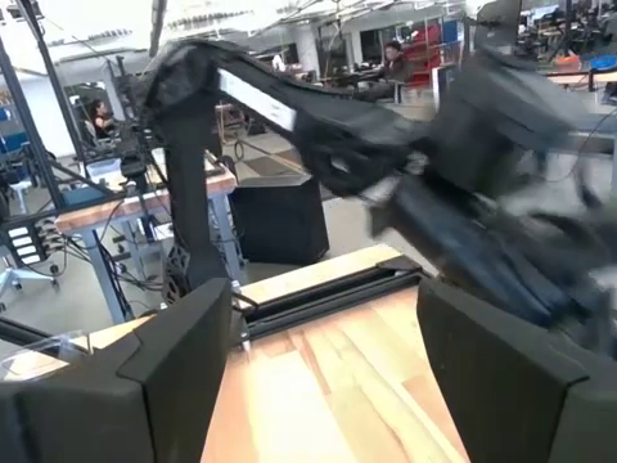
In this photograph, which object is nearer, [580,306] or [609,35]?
[580,306]

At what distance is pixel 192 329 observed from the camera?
2.95 inches

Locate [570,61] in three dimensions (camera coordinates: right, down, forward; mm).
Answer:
(1965, -1281, 3171)

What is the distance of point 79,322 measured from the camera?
7.767 ft

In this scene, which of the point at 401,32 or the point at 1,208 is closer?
the point at 1,208

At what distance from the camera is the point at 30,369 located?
59.6 centimetres

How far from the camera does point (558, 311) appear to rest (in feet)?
0.827

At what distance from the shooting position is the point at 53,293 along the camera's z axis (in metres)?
2.801

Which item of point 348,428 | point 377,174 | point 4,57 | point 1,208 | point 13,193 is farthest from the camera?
point 13,193

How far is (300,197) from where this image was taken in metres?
2.491

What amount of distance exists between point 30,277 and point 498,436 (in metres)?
3.685

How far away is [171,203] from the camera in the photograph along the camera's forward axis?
0.546 m

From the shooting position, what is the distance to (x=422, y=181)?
28.8 cm

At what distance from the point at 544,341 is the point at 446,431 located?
0.425 m

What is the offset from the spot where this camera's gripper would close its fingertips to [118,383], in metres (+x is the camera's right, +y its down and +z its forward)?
(-0.032, 0.004, -0.053)

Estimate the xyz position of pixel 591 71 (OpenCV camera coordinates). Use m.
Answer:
(1.900, -1.075, 2.837)

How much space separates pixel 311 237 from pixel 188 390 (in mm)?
2495

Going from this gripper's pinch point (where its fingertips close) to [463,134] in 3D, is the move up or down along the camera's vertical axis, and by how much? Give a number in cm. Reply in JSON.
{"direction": "up", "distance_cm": 7.6}

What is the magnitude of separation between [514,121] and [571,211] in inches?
2.64

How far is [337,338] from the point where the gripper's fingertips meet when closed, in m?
0.528

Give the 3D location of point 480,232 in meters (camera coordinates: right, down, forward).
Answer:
(0.110, 0.000, 0.271)

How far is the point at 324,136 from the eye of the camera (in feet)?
1.025

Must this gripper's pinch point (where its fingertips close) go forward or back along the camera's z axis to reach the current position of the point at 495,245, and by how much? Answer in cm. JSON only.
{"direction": "forward", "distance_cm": 15.8}

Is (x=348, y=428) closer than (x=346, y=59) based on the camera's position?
Yes

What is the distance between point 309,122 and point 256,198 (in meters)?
2.296

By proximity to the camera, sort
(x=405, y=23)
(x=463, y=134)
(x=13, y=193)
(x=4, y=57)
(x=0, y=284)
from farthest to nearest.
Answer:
(x=405, y=23) > (x=0, y=284) > (x=13, y=193) > (x=4, y=57) > (x=463, y=134)

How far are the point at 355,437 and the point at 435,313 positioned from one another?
408 millimetres
